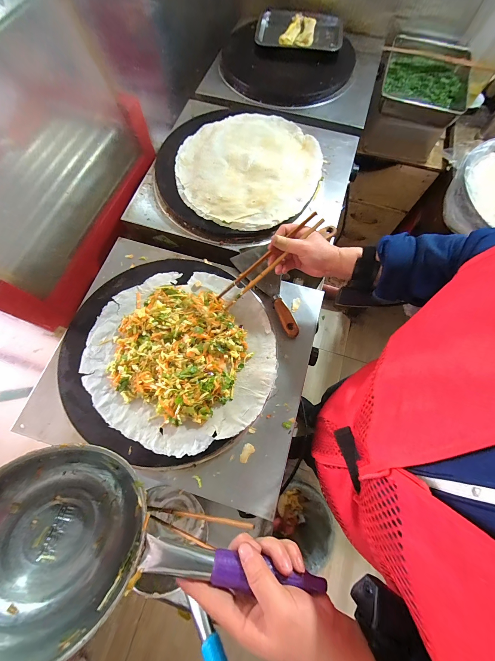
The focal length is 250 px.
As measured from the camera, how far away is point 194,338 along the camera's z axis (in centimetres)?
45.1

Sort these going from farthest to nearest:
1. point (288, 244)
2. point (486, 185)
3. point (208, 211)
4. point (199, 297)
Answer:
point (486, 185), point (208, 211), point (199, 297), point (288, 244)

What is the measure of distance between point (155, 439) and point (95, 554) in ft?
0.498

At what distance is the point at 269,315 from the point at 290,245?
6.23 inches

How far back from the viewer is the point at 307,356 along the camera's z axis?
509 millimetres

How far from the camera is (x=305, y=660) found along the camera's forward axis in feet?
0.645

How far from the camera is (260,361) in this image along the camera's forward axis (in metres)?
0.457

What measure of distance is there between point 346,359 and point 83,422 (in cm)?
118.9

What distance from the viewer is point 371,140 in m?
0.767

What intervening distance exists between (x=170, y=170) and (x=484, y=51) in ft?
3.080

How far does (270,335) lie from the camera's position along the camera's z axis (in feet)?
1.546

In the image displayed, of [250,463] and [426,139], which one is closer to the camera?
[250,463]

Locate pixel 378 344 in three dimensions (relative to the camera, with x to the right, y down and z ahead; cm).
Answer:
(68.7, 7.3, 129.2)

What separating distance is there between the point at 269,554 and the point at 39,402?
1.581ft

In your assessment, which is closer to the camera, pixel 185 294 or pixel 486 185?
pixel 185 294

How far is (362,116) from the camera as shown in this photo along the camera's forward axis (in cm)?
67.6

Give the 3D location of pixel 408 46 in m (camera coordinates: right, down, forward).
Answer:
(0.483, -0.853, 0.742)

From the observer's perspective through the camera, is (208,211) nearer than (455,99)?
Yes

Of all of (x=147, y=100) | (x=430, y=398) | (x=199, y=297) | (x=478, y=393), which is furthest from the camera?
(x=147, y=100)

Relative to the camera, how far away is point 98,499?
12.43 inches

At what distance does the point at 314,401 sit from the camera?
1.256 meters

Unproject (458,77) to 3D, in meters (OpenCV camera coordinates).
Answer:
(0.612, -0.733, 0.717)

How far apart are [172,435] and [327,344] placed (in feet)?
3.527
